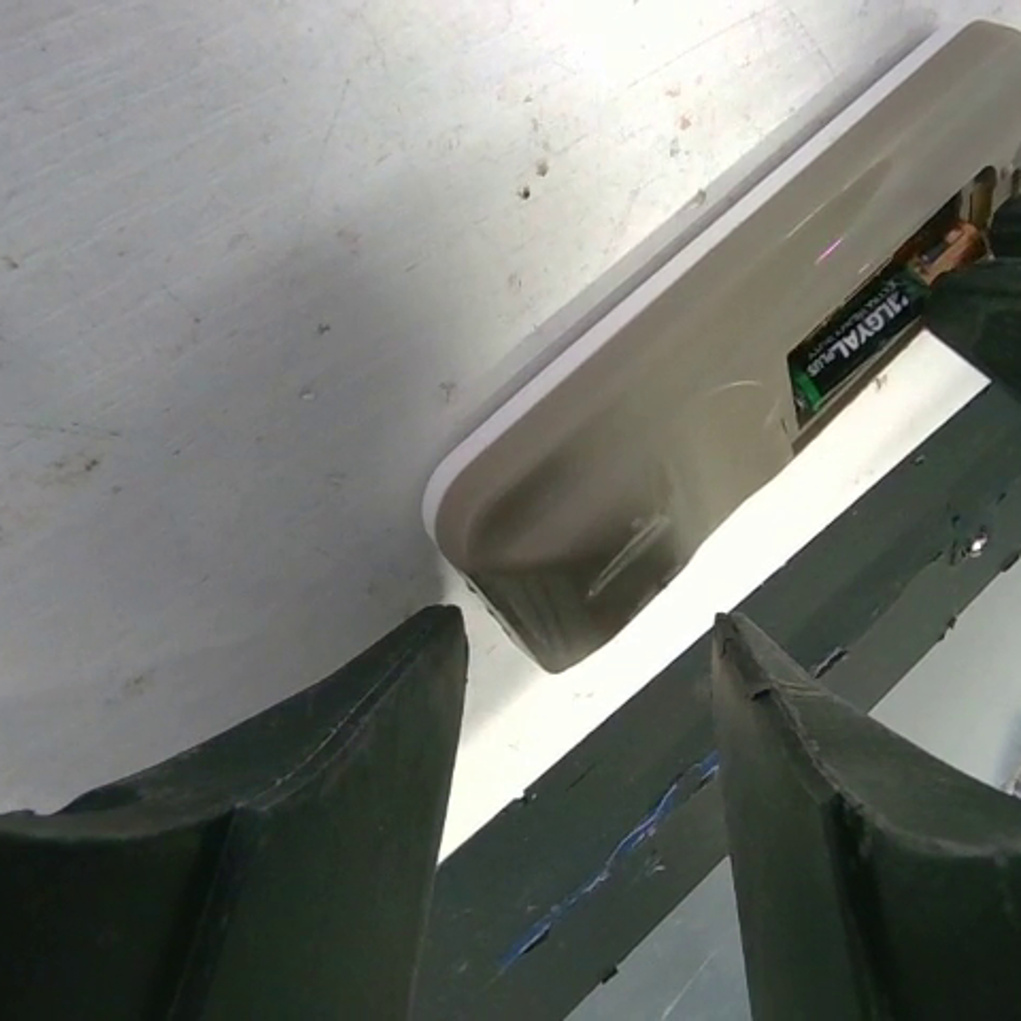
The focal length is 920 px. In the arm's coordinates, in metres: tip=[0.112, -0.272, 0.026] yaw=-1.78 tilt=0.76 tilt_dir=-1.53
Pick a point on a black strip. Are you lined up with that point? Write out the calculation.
Black strip: pixel (594, 851)
Spot straight below the gripper: (586, 626)
Offset right in the picture ≈ 0.016 m
Offset up in the picture ≈ -0.116 m
Picture right, in the arm's axes = (cos(yaw), sin(yaw)) = (cos(-1.78), sin(-1.78)) = (-0.208, -0.978)
Picture up, in the arm's axes = (-sin(yaw), cos(yaw)) = (0.978, -0.208)
Move = offset right × picture right + offset up × picture up = 0.016 × (-0.208, -0.978) + (-0.116) × (0.978, -0.208) = (-0.117, 0.008) m
New position = tip + move = (0.112, -0.272) + (-0.117, 0.008) = (-0.005, -0.264) m
Distance to move = √((-0.117)² + 0.008²) = 0.117 m
Lined up (within 0.02 m)? 0.117 ≥ 0.02, so no
